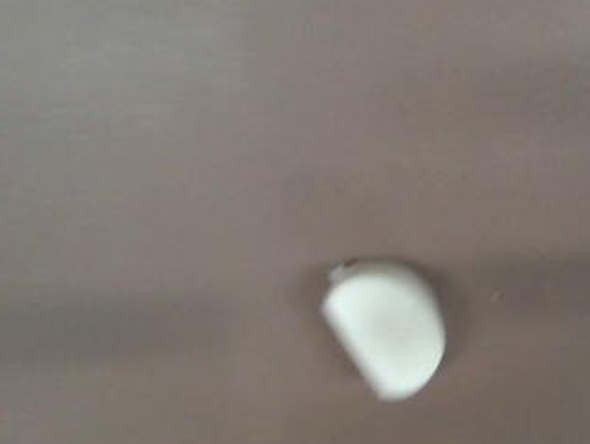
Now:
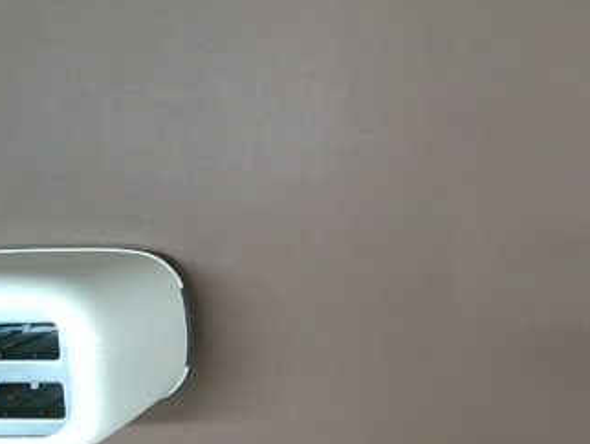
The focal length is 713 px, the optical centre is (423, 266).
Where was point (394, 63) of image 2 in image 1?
[74, 8]
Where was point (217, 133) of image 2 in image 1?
out of view
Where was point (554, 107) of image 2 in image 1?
[382, 85]
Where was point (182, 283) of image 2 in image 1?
out of view
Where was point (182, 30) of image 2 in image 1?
out of view
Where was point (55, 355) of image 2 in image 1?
out of view
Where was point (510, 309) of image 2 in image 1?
[328, 426]
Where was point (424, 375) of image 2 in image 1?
out of view
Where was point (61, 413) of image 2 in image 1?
out of view
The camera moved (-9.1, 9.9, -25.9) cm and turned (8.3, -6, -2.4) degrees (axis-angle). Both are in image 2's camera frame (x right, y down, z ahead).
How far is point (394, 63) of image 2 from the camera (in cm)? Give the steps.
In image 1: (74, 8)
Lens distortion: small
With the camera's turn undone = (74, 8) rotated by (-8.3, 6, 2.4) degrees = (182, 116)
Shift in x = 182 - 394 = -212 px
Pixels from centre = 182 - 423 = -241 px
Depth = (focal length * move right - pixels from centre * move ahead) / shift = (713 * (-9.1) - (-241) * (-25.9)) / (-212) = (-6488.3 - 6241.9) / (-212) = -12730.2 / (-212) = 60.0 cm
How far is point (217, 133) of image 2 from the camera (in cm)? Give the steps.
In image 1: out of view, so can't triangulate
Depth by eye ~ 61.0 cm
